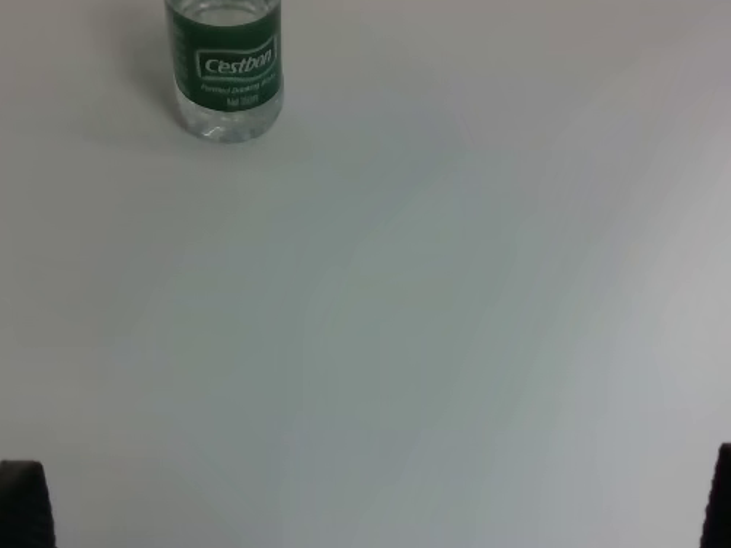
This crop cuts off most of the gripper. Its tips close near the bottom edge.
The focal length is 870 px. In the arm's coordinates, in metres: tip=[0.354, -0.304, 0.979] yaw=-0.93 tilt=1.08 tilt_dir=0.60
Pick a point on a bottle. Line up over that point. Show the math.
Bottle: pixel (222, 6)
Spot straight below the gripper: below the image
Error right in the image: about -0.055 m
Error up in the image: about 0.306 m
Image right, in the arm's axes = (cos(yaw), sin(yaw)) = (cos(-0.93), sin(-0.93)) = (0.598, -0.802)
Image up, in the arm's axes = (-sin(yaw), cos(yaw)) = (0.802, 0.598)
Move = error right * image right + error up * image up = -0.055 * (0.598, -0.802) + 0.306 * (0.802, 0.598) = (0.213, 0.227) m
Target = tip + move = (0.354, -0.304) + (0.213, 0.227) = (0.567, -0.077) m
Distance to move = sqrt(0.213^2 + 0.227^2) = 0.311 m
Lined up before moving (within 0.02 m)? 0.311 >= 0.02, so no
